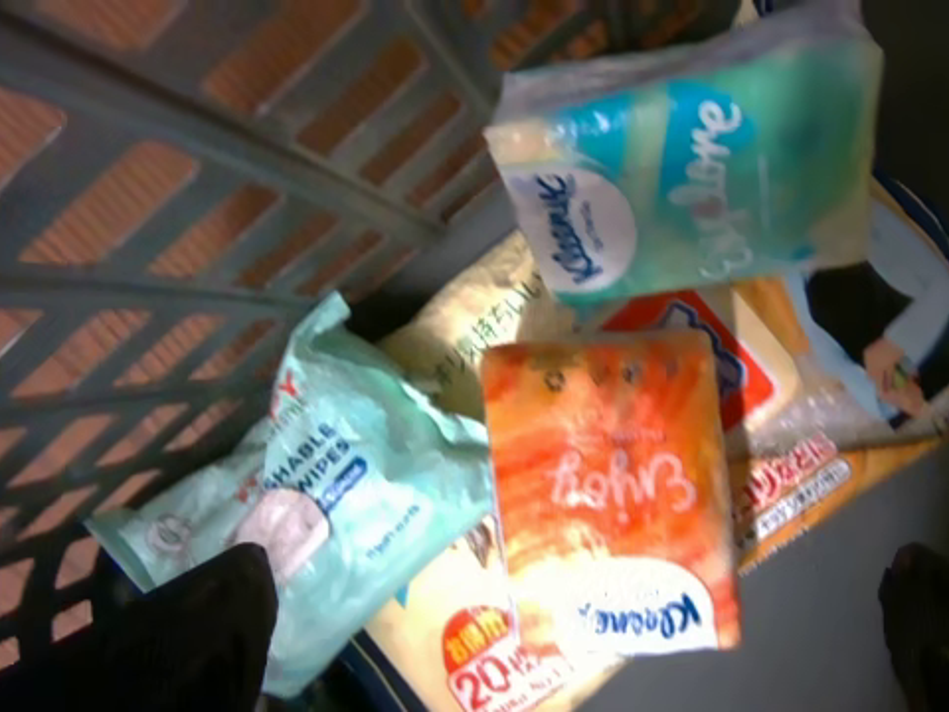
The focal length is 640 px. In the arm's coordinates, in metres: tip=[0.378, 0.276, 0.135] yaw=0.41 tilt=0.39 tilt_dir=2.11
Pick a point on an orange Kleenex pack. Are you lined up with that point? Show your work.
Orange Kleenex pack: pixel (607, 485)
Spot straight below the gripper: (579, 491)
Error right in the image ≈ 0.006 m
Error up in the image ≈ 0.002 m
Image right, in the arm's axes = (cos(yaw), sin(yaw)) = (cos(0.41), sin(0.41)) = (0.917, 0.399)
Image up, in the arm's axes = (-sin(yaw), cos(yaw)) = (-0.399, 0.917)
Move = error right × image right + error up × image up = 0.006 × (0.917, 0.399) + 0.002 × (-0.399, 0.917) = (0.005, 0.004) m
New position = tip + move = (0.378, 0.276) + (0.005, 0.004) = (0.383, 0.280) m
Length of the move = √(0.005² + 0.004²) = 0.006 m
Lined up (within 0.02 m)? 0.006 < 0.02, so yes
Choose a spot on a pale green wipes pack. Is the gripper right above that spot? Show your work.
Pale green wipes pack: pixel (301, 493)
Spot straight below the gripper: (579, 491)
Error right in the image ≈ -0.073 m
Error up in the image ≈ -0.008 m
Image right, in the arm's axes = (cos(yaw), sin(yaw)) = (cos(0.41), sin(0.41)) = (0.917, 0.399)
Image up, in the arm's axes = (-sin(yaw), cos(yaw)) = (-0.399, 0.917)
Move = error right × image right + error up × image up = -0.073 × (0.917, 0.399) + (-0.008) × (-0.399, 0.917) = (-0.064, -0.036) m
New position = tip + move = (0.378, 0.276) + (-0.064, -0.036) = (0.314, 0.240) m
Length of the move = √((-0.064)² + (-0.036)²) = 0.073 m
Lined up (within 0.02 m)? 0.073 ≥ 0.02, so no
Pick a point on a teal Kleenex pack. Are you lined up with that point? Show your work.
Teal Kleenex pack: pixel (696, 169)
Spot straight below the gripper: (579, 491)
Error right in the image ≈ 0.023 m
Error up in the image ≈ 0.068 m
Image right, in the arm's axes = (cos(yaw), sin(yaw)) = (cos(0.41), sin(0.41)) = (0.917, 0.399)
Image up, in the arm's axes = (-sin(yaw), cos(yaw)) = (-0.399, 0.917)
Move = error right × image right + error up × image up = 0.023 × (0.917, 0.399) + 0.068 × (-0.399, 0.917) = (-0.006, 0.072) m
New position = tip + move = (0.378, 0.276) + (-0.006, 0.072) = (0.372, 0.348) m
Length of the move = √((-0.006)² + 0.072²) = 0.072 m
Lined up (within 0.02 m)? 0.072 ≥ 0.02, so no
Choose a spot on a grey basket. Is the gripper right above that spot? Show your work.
Grey basket: pixel (171, 236)
Spot straight below the gripper: (579, 491)
Error right in the image ≈ -0.068 m
Error up in the image ≈ 0.052 m
Image right, in the arm's axes = (cos(yaw), sin(yaw)) = (cos(0.41), sin(0.41)) = (0.917, 0.399)
Image up, in the arm's axes = (-sin(yaw), cos(yaw)) = (-0.399, 0.917)
Move = error right × image right + error up × image up = -0.068 × (0.917, 0.399) + 0.052 × (-0.399, 0.917) = (-0.083, 0.021) m
New position = tip + move = (0.378, 0.276) + (-0.083, 0.021) = (0.295, 0.297) m
Length of the move = √((-0.083)² + 0.021²) = 0.086 m
Lined up (within 0.02 m)? 0.086 ≥ 0.02, so no
